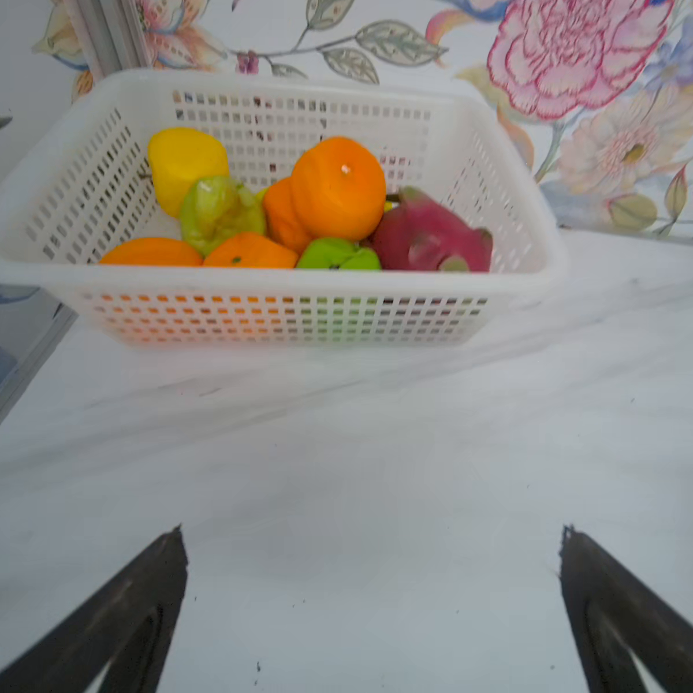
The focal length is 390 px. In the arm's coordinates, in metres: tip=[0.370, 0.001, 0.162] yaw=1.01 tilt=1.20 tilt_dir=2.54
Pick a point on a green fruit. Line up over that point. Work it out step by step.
Green fruit: at (331, 253)
Going straight down, the gripper lands at: (347, 636)
Error right in the picture ≈ -0.023 m
Error up in the picture ≈ 0.203 m
Picture right, in the arm's axes = (cos(yaw), sin(yaw)) = (cos(1.01), sin(1.01)) = (0.532, 0.847)
Picture up, in the arm's axes = (-sin(yaw), cos(yaw)) = (-0.847, 0.532)
Move = error right × picture right + error up × picture up = -0.023 × (0.532, 0.847) + 0.203 × (-0.847, 0.532) = (-0.184, 0.089) m
Goal = tip + move = (0.370, 0.001) + (-0.184, 0.089) = (0.186, 0.090) m
Distance to move = √((-0.184)² + 0.089²) = 0.204 m
Lined up before the move (within 0.02 m)? 0.204 ≥ 0.02, so no
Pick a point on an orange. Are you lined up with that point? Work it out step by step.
Orange: at (339, 186)
Going straight down, the gripper lands at: (347, 636)
Error right in the picture ≈ -0.020 m
Error up in the picture ≈ 0.240 m
Picture right, in the arm's axes = (cos(yaw), sin(yaw)) = (cos(1.01), sin(1.01)) = (0.532, 0.847)
Picture up, in the arm's axes = (-sin(yaw), cos(yaw)) = (-0.847, 0.532)
Move = error right × picture right + error up × picture up = -0.020 × (0.532, 0.847) + 0.240 × (-0.847, 0.532) = (-0.214, 0.111) m
Goal = tip + move = (0.370, 0.001) + (-0.214, 0.111) = (0.156, 0.112) m
Distance to move = √((-0.214)² + 0.111²) = 0.241 m
Lined up (within 0.02 m)? 0.241 ≥ 0.02, so no
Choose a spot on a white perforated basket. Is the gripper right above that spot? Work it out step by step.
White perforated basket: at (73, 203)
Going straight down, the gripper lands at: (347, 636)
Error right in the picture ≈ -0.203 m
Error up in the picture ≈ 0.221 m
Picture right, in the arm's axes = (cos(yaw), sin(yaw)) = (cos(1.01), sin(1.01)) = (0.532, 0.847)
Picture up, in the arm's axes = (-sin(yaw), cos(yaw)) = (-0.847, 0.532)
Move = error right × picture right + error up × picture up = -0.203 × (0.532, 0.847) + 0.221 × (-0.847, 0.532) = (-0.295, -0.054) m
Goal = tip + move = (0.370, 0.001) + (-0.295, -0.054) = (0.075, -0.053) m
Distance to move = √((-0.295)² + (-0.054)²) = 0.300 m
Lined up (within 0.02 m)? 0.300 ≥ 0.02, so no
